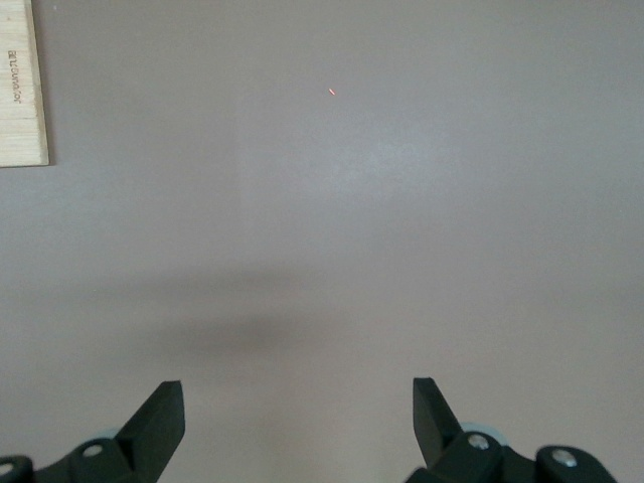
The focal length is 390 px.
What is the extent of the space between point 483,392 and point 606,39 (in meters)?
0.56

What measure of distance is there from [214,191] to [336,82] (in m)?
0.24

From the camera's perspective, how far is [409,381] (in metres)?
0.61

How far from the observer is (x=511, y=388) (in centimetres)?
61.4

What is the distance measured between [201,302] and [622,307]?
2.147 ft

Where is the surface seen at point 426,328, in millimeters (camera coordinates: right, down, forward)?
(157, 132, 600)

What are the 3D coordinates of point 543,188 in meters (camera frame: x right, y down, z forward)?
(0.332, -0.082, 0.585)

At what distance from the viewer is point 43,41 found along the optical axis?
1.779 ft

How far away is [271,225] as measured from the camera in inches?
22.76

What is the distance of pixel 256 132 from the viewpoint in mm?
564

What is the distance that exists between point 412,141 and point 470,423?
45.0 cm

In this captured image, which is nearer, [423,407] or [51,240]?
[423,407]

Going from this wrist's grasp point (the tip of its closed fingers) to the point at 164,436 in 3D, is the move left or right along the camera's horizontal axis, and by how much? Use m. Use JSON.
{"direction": "left", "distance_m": 0.044}

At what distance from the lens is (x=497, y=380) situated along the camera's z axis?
2.009ft

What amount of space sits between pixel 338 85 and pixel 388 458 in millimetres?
583

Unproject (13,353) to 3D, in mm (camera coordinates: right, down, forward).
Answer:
(-472, 168, 585)

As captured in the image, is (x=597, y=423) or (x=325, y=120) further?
(x=597, y=423)

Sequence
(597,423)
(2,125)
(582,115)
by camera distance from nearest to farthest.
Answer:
(2,125), (582,115), (597,423)

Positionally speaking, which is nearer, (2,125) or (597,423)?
(2,125)

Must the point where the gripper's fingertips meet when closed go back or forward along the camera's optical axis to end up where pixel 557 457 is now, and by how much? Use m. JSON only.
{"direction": "back", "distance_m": 0.069}

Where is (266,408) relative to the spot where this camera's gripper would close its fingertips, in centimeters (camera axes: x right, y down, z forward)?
(-8.1, 19.8, 44.3)

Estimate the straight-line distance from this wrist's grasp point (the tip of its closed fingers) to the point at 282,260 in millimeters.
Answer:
424

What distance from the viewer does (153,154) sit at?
56.3 cm

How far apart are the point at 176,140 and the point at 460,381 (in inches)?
22.30

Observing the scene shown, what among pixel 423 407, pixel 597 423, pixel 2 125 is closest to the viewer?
pixel 423 407

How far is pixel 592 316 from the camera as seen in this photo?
1.991 ft

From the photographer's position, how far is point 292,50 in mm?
555
